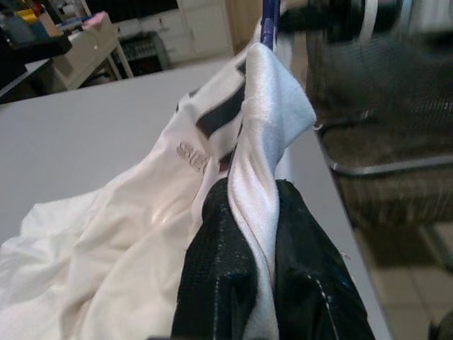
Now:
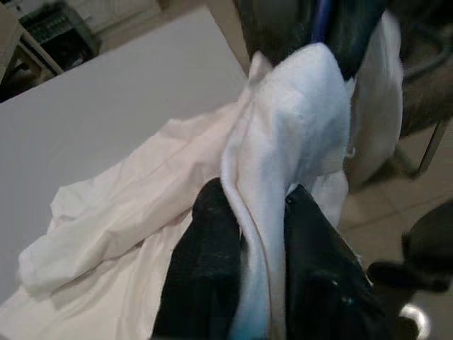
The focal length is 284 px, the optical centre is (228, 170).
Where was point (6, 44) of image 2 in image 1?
[102, 51]
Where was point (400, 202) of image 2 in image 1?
[432, 295]
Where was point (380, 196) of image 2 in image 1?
[409, 282]
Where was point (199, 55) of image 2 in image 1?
hidden
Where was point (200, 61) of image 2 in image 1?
hidden
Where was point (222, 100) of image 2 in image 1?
hidden
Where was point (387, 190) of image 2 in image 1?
[418, 277]
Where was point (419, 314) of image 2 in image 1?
out of view
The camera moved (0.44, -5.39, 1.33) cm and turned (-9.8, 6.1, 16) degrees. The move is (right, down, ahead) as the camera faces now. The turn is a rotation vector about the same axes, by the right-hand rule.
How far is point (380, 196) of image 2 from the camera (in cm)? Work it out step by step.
Match in image 1: (409, 282)
Lens distortion: small
Without the rotation = (409, 282) rotated by (9.8, -6.1, -16) degrees = (379, 180)
Disparity in y = 180 - 196 = -16 px
Pixels from centre = 180 - 170 = 10 px
Depth = (focal length * move down - pixels from centre * move ahead) / disparity = (284 * (-5.39) - 10 * 1.33) / (-16) = (-1530.76 - 13.3) / (-16) = -1544.06 / (-16) = 96.5 cm
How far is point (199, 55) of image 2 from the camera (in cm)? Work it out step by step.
Match in image 1: hidden, so can't triangulate
Depth by eye ~ 44.8 cm
